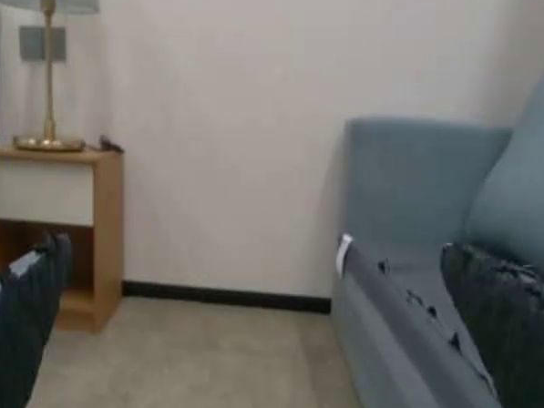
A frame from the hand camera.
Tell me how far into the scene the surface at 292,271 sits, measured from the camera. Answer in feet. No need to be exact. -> 6 feet
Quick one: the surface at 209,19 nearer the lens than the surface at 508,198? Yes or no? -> no
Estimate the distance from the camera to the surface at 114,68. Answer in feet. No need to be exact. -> 5 feet
